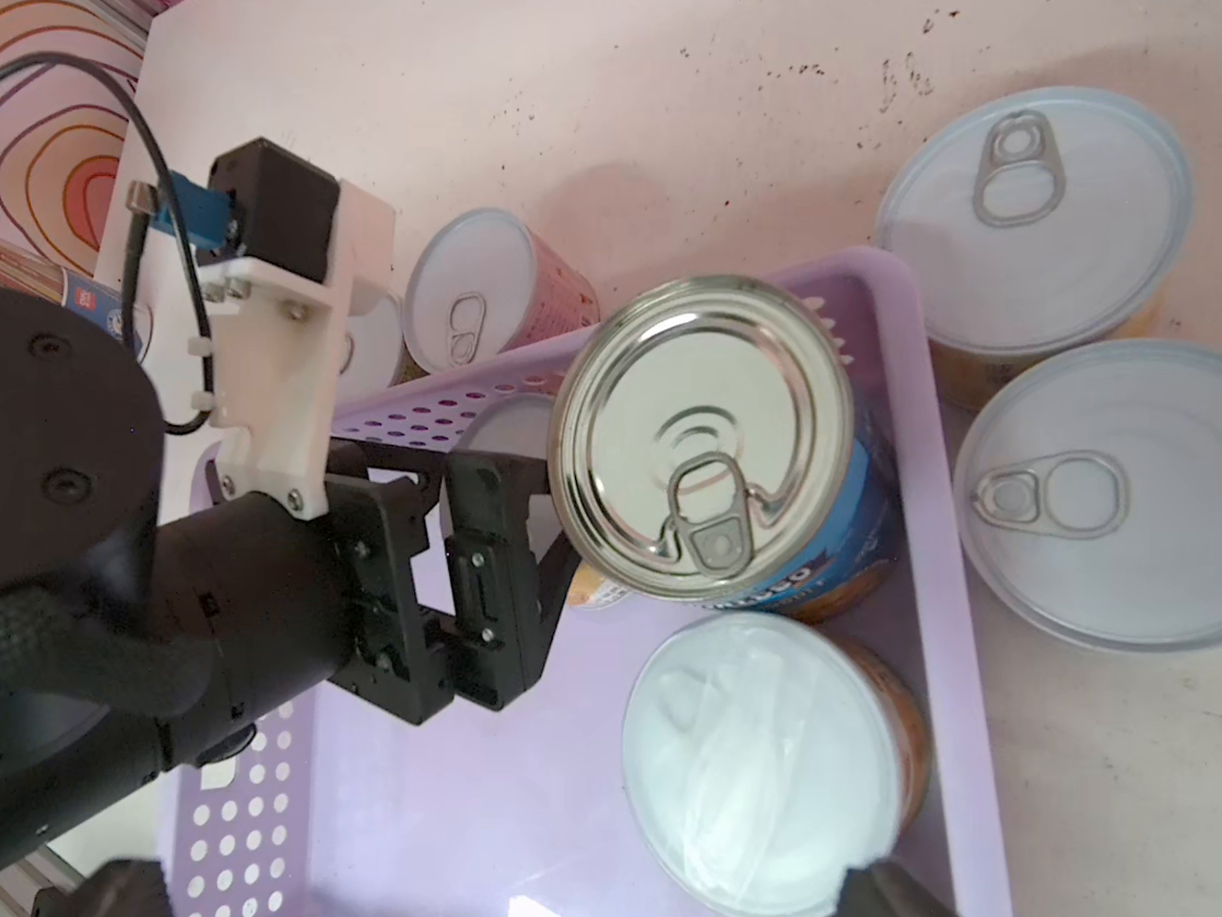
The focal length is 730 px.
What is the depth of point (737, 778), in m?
0.204
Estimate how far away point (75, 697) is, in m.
0.127
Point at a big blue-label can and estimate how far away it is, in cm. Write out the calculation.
Location: (704, 435)
Opposite edges: (709, 605), (755, 280)
Span in pixels = √((755 − 709)² + (605 − 280)²) = 328 px
True span ≈ 8.5 cm
Depth = focal length × true span ÷ span in pixels = 730 × 8.5 ÷ 328 = 18.9 cm
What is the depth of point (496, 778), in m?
0.349
